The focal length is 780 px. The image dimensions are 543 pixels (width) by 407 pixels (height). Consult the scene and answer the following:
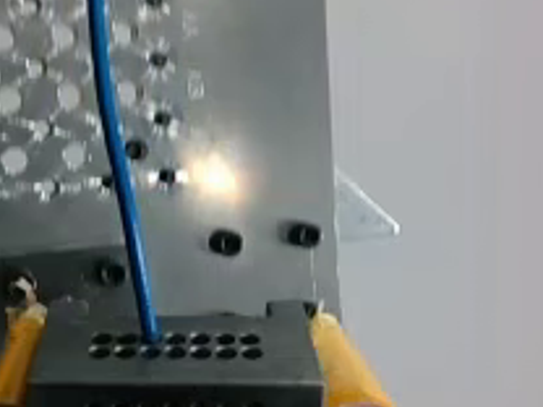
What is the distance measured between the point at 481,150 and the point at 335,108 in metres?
0.070

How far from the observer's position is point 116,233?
0.260m

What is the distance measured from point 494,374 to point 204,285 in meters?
0.159

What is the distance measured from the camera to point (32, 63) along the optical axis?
24.9 cm

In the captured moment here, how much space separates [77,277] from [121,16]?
0.087 meters

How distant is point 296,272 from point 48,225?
0.295 ft

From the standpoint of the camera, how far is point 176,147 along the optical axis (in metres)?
0.266

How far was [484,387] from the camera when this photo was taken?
364 millimetres

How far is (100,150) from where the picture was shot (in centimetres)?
25.6

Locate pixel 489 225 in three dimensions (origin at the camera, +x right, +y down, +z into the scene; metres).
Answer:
(0.092, 0.010, 0.352)

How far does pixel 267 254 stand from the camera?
0.919 ft

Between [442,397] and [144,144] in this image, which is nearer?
[144,144]

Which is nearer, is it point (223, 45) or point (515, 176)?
point (223, 45)

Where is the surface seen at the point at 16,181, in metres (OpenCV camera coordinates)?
(-0.082, -0.007, 0.247)

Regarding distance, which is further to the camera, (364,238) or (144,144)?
(364,238)

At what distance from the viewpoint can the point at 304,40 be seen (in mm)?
280

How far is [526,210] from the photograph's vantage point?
358mm
